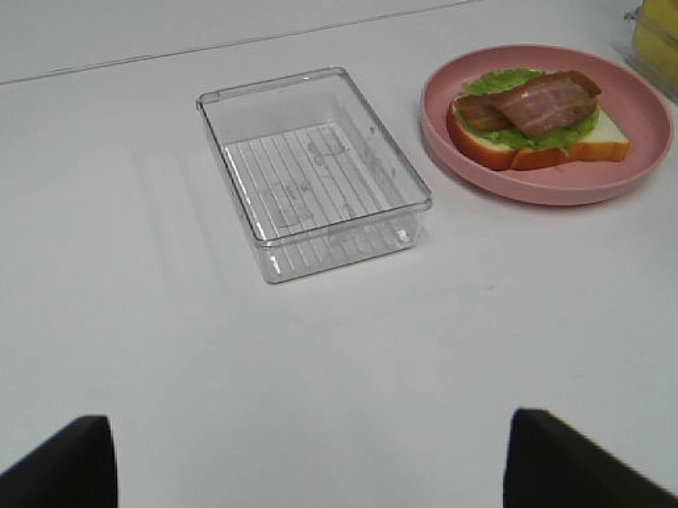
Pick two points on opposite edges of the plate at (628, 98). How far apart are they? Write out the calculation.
Physical size: about 20.6 cm
Opposite edges: (421, 125), (672, 125)
Size in the image = 672 - 421 = 251 px
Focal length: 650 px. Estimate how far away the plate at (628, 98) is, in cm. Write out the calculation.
Distance from the camera = focal length * physical size / size in the image = 650 * 20.6 / 251 = 53.3 cm
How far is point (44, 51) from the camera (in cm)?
69.2
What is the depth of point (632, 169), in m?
0.54
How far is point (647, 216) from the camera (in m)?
0.52
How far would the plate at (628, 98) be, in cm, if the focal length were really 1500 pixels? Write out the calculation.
Distance from the camera = focal length * physical size / size in the image = 1500 * 20.6 / 251 = 123.1 cm
